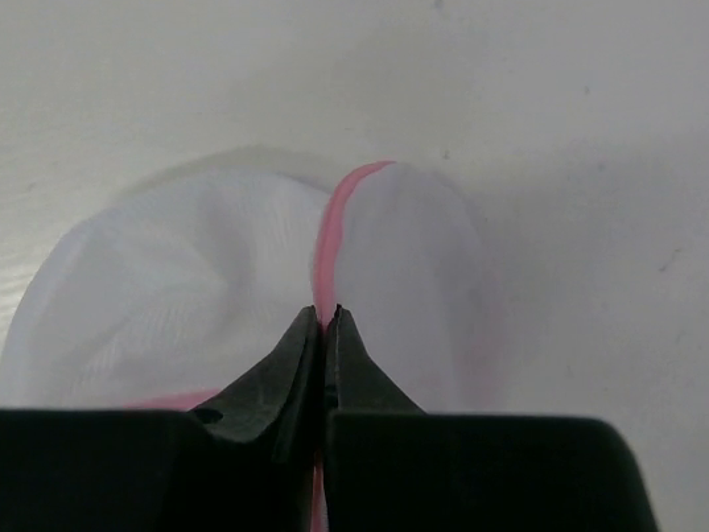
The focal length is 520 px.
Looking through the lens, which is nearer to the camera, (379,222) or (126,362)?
(126,362)

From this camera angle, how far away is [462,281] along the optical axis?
261 mm

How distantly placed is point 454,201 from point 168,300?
5.55 inches

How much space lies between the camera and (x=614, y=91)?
0.275 metres

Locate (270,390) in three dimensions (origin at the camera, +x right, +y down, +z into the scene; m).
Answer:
(-0.014, 0.021, 0.087)

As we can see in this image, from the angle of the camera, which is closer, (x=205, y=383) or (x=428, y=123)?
(x=205, y=383)

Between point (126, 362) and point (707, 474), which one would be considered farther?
point (707, 474)

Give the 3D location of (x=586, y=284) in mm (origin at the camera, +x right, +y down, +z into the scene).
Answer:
(121, 10, 272)

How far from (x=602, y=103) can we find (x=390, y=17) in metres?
0.122

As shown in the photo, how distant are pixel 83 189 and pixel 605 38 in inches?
10.60

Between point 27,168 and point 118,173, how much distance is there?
3.5 centimetres

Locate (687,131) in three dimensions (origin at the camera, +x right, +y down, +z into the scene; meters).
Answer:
(0.184, -0.075, 0.287)

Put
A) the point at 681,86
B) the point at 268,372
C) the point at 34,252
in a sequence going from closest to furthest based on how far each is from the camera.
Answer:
the point at 268,372, the point at 34,252, the point at 681,86

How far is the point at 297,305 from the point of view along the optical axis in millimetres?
239

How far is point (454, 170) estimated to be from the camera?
25.4 centimetres

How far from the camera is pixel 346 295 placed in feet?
0.802

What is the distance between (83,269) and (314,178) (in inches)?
4.16

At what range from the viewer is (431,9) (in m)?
0.250

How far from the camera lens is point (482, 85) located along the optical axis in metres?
0.257

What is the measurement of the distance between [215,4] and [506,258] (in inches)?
7.15

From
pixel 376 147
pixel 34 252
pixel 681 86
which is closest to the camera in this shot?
pixel 34 252

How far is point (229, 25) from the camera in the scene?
0.227 meters

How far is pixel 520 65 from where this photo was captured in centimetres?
26.2
